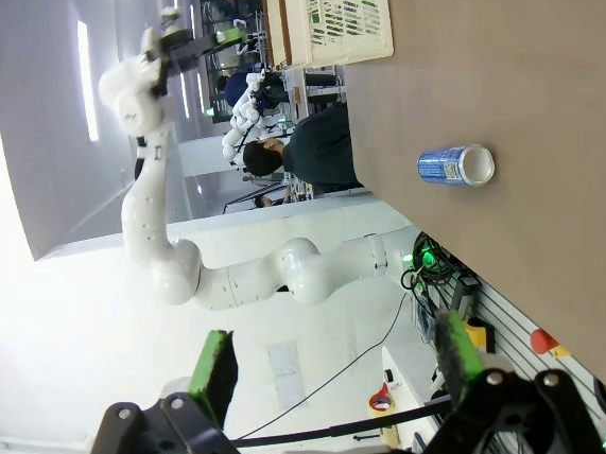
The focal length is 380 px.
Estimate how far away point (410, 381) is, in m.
1.04
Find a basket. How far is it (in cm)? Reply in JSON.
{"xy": [331, 3], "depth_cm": 61.6}
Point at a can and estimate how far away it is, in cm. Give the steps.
Position in the image: (468, 164)
Endpoints: (455, 147), (455, 184)
Apparent span = 184 - 147 = 37 px
Real span ≈ 4.6 cm
Distance from the camera = focal length * real span / apparent span = 380 * 4.6 / 37 = 47.2 cm
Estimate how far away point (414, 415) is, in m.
0.70
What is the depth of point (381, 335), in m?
2.33
